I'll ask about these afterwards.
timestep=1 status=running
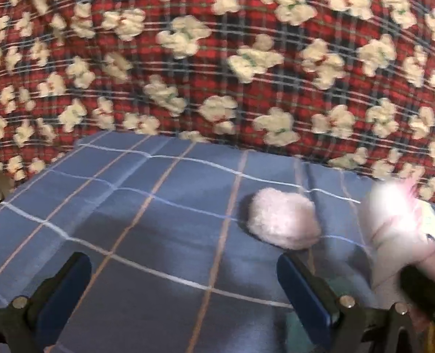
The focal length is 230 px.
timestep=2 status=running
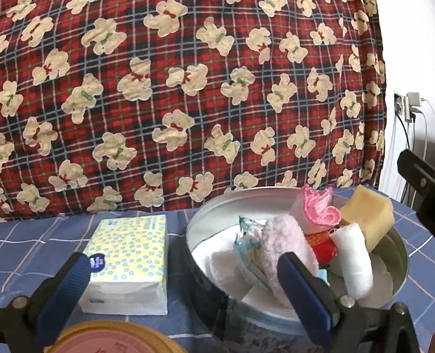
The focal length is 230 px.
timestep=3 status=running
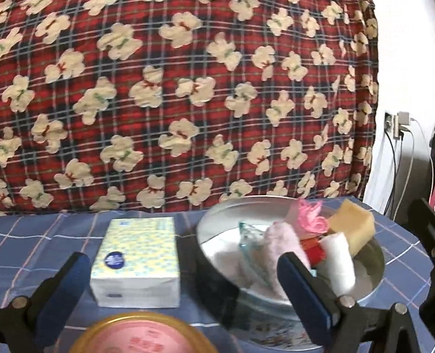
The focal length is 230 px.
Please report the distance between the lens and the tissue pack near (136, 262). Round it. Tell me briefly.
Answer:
About 21 centimetres.
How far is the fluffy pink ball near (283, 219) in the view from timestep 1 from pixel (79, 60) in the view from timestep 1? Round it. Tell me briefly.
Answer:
46 centimetres
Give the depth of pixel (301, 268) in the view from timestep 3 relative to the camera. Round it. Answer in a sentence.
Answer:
It's about 9 centimetres away.
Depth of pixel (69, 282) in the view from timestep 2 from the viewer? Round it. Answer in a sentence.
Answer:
The camera is 7 centimetres from pixel (69, 282) in the view from timestep 2.
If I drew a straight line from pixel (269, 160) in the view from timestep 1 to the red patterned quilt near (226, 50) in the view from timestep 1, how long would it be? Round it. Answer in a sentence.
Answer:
The distance is about 18 centimetres.
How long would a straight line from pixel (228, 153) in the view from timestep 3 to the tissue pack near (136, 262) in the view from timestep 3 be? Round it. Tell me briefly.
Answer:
31 centimetres or so.
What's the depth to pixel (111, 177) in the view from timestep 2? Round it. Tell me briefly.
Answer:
37 centimetres.
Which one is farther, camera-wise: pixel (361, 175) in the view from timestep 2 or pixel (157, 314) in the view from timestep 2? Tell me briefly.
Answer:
Looks like pixel (361, 175) in the view from timestep 2.
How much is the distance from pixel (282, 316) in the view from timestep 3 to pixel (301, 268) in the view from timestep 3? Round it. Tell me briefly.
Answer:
Around 10 centimetres, point to point.
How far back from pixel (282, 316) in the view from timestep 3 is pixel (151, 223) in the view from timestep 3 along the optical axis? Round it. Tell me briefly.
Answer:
13 centimetres, approximately.
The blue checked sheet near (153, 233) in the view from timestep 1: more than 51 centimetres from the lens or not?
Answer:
No.
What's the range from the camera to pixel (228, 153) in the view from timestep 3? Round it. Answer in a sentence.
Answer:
That's 47 centimetres.
